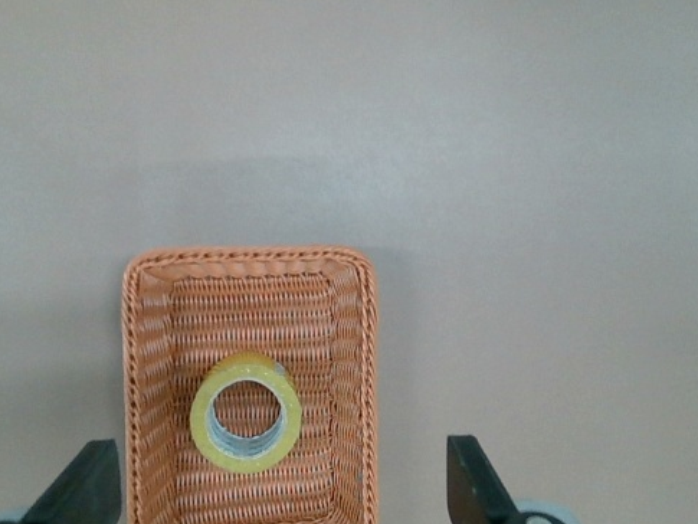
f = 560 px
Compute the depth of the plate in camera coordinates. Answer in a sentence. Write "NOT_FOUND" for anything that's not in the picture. NOT_FOUND
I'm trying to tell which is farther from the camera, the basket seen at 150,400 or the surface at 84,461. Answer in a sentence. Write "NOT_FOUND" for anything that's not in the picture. Of the basket seen at 150,400 and the surface at 84,461, the one farther from the camera is the basket seen at 150,400.
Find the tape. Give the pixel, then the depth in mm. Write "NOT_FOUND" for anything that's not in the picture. 246,412, 599 millimetres
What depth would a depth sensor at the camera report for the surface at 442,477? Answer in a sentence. The estimated depth of the surface at 442,477 from the camera is 636 millimetres.
